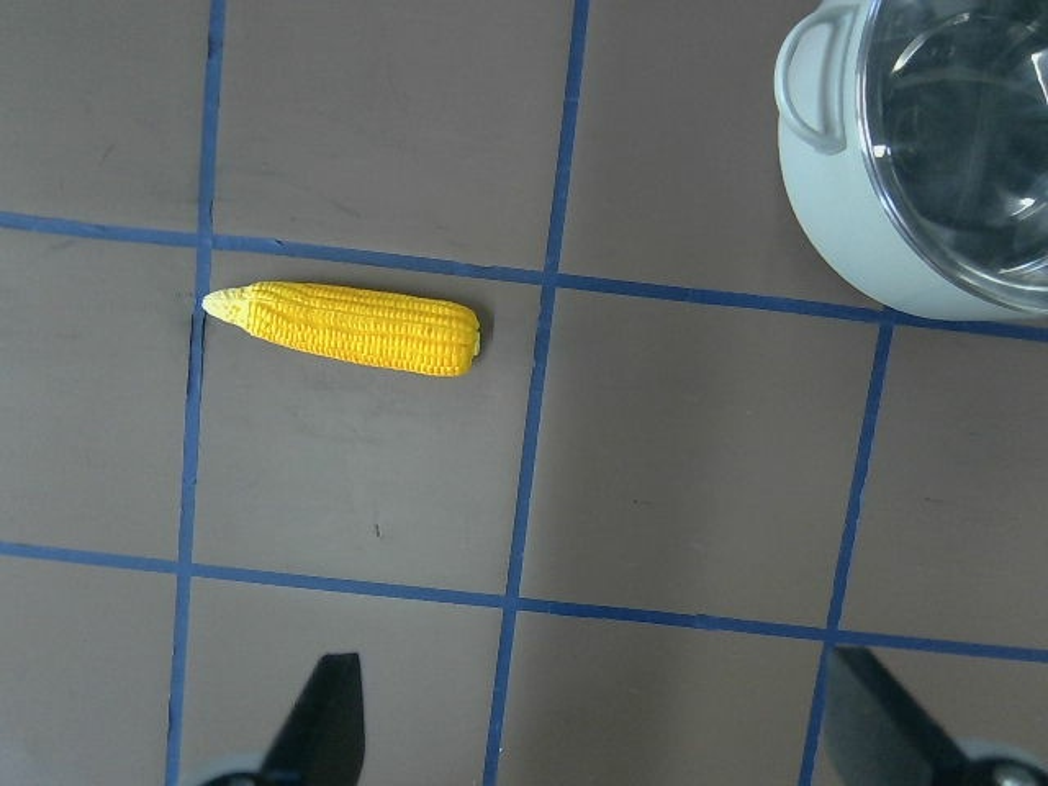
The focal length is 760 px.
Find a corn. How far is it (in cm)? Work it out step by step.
Location: (344, 323)
Opposite edges: (203, 301), (478, 344)
Apparent span = sqrt((478 - 203)**2 + (344 - 301)**2) = 278 px
Actual span ~ 18.6 cm
Distance from the camera = focal length * actual span / apparent span = 760 * 18.6 / 278 = 50.8 cm
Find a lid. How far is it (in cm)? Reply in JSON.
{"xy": [952, 69], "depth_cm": 46.8}
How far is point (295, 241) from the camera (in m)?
0.525
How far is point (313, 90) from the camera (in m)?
0.512
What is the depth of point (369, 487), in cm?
54.7
